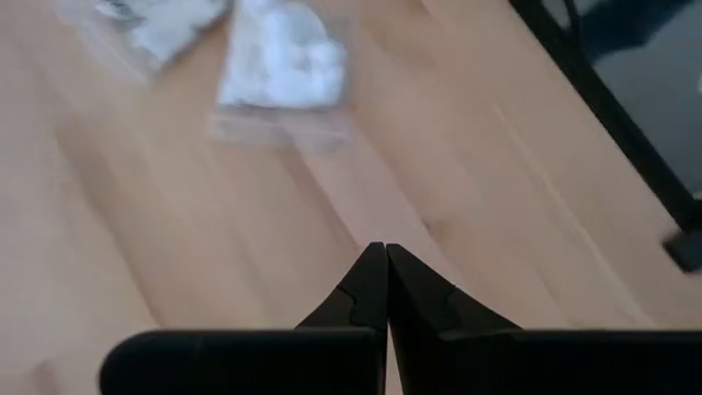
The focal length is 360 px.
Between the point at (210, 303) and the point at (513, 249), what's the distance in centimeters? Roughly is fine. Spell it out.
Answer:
Twenty-one centimetres.
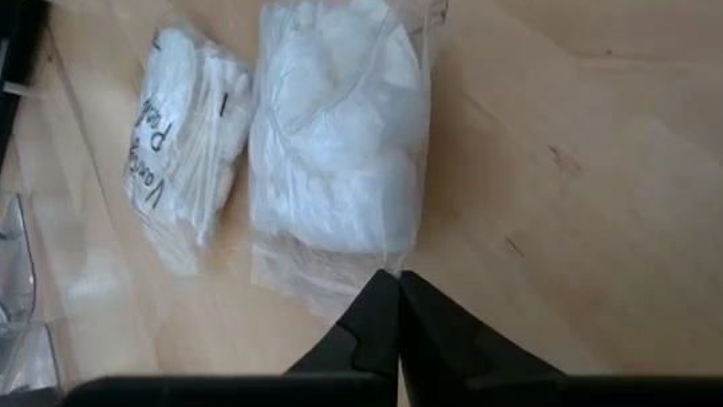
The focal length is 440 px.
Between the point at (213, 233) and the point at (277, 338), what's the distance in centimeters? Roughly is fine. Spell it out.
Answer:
Six centimetres.
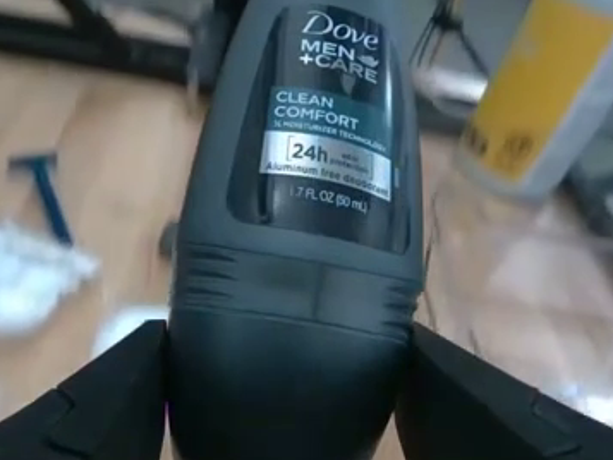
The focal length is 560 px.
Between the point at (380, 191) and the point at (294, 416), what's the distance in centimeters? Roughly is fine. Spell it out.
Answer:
Four centimetres.
